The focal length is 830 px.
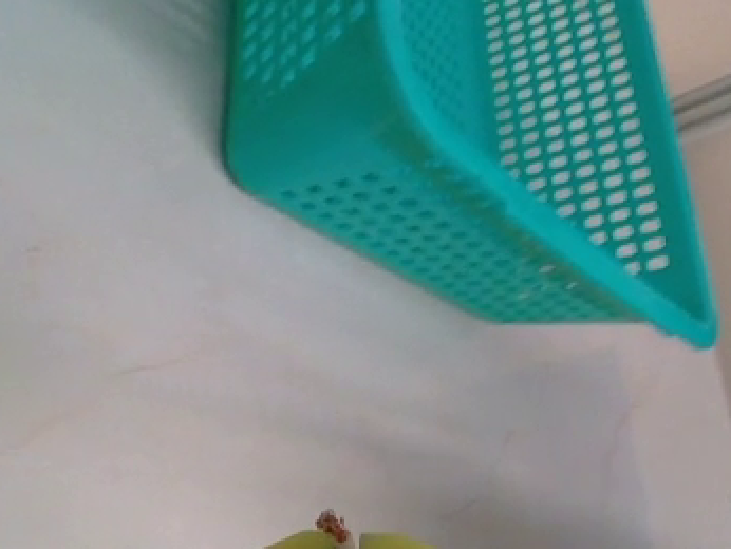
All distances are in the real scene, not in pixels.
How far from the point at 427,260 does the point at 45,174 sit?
0.162 meters

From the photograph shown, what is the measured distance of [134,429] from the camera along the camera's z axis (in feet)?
0.813

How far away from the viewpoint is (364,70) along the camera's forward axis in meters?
0.245

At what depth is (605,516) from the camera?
48.7 cm

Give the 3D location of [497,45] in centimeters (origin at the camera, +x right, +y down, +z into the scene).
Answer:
(8.1, -14.2, 51.6)

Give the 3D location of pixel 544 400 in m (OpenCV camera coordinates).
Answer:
(0.099, 0.070, 0.468)

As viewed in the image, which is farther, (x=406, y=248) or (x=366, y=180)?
(x=406, y=248)

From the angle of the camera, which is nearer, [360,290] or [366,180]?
[366,180]

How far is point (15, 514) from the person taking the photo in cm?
21.1

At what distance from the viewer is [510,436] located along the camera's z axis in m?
0.426

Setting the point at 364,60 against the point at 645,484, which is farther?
the point at 645,484

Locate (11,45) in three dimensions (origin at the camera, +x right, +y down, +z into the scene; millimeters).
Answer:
(-111, -72, 254)

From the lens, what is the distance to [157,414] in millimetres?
256

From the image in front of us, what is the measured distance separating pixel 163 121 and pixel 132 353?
8.9cm

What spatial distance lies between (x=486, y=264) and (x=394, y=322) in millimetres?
54

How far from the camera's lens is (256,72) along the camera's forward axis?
0.302 m

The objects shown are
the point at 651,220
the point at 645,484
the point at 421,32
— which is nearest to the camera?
the point at 651,220

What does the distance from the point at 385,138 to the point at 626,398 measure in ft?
1.239

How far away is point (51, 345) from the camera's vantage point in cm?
23.4

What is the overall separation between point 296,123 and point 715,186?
741 millimetres

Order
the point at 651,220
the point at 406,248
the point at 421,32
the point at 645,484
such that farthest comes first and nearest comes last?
the point at 645,484 > the point at 421,32 > the point at 651,220 > the point at 406,248

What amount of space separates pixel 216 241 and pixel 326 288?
6.0 cm

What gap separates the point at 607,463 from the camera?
510 millimetres
